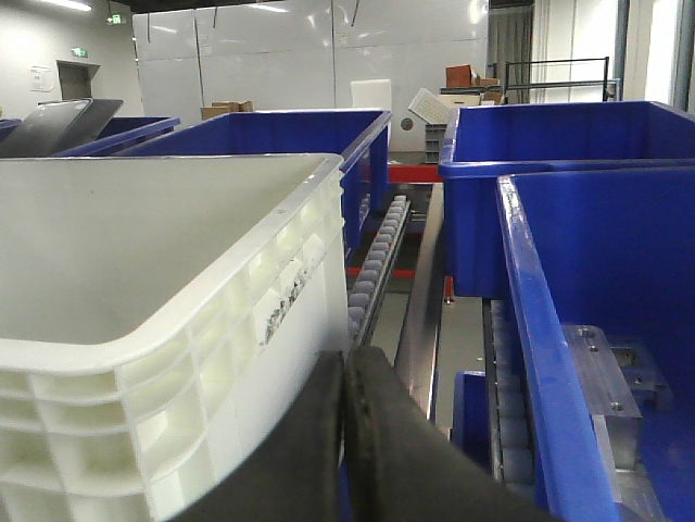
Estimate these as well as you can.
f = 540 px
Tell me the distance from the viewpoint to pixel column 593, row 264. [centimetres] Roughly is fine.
58 cm

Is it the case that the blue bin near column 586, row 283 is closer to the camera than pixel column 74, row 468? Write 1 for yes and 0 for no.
0

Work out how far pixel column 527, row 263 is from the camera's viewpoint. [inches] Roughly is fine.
14 in

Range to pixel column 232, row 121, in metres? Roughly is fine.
1.05 m

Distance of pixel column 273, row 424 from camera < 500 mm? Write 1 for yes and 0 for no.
1

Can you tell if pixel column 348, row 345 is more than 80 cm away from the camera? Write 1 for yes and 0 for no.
0

